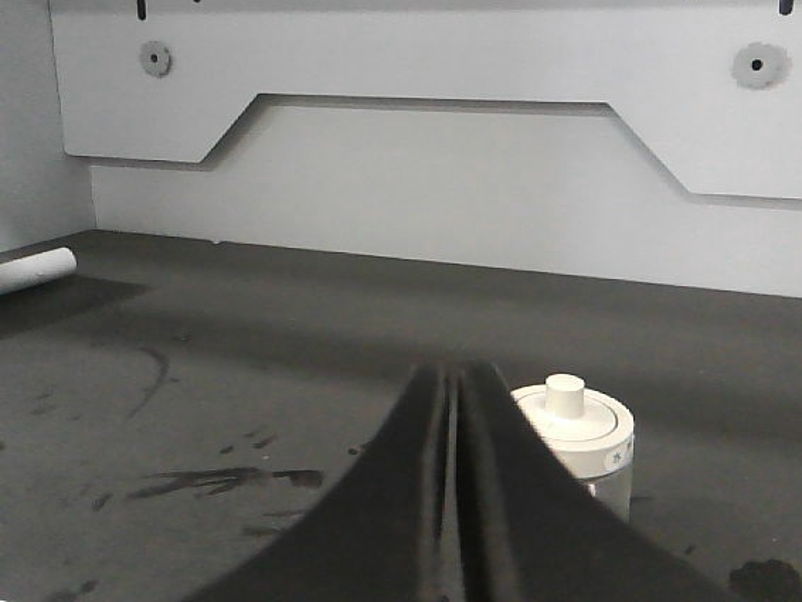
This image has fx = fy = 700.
Along the approach direction, how far must the gripper still advance to reach the cream-white knobbed lid seen at (584,425)? Use a full sentence.
The cream-white knobbed lid seen at (584,425) lies ahead of the gripper tips, along the gripper axis, by 22.6 cm.
Shift needed to aim at the cream-white knobbed lid seen at (584,425), excluding any forward motion? Use a full sentence.
The lateral and vertical move bringing the gripper in line with the cream-white knobbed lid seen at (584,425) is 7.5 cm to the right and 16.8 cm down.
